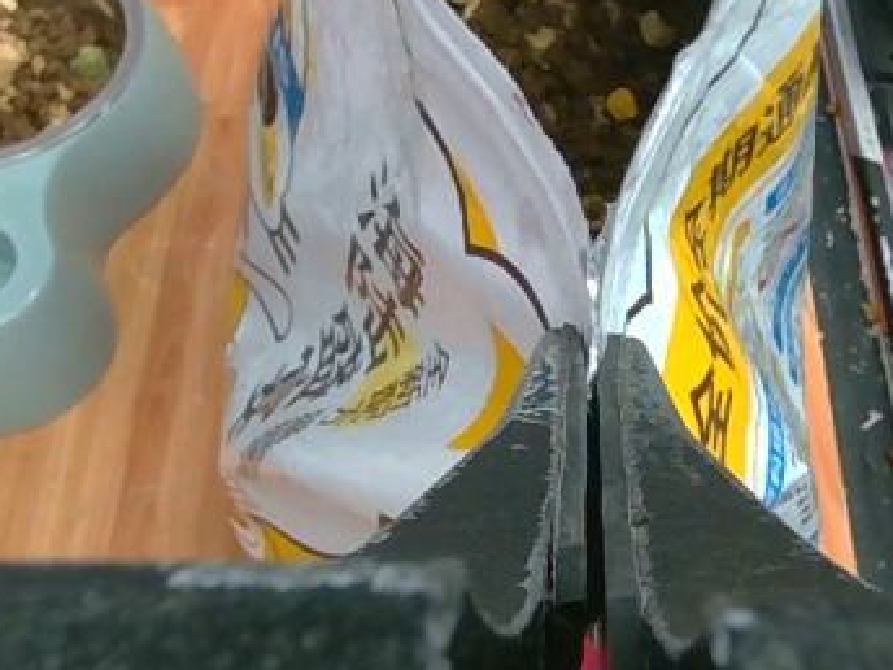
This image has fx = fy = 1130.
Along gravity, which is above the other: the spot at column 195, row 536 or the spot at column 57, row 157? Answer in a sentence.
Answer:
It's the spot at column 57, row 157.
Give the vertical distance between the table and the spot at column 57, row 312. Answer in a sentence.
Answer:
Its height is 36mm.
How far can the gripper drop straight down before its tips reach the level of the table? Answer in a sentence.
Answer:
The tips are 271mm up.
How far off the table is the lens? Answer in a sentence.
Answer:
The camera is at 402mm.
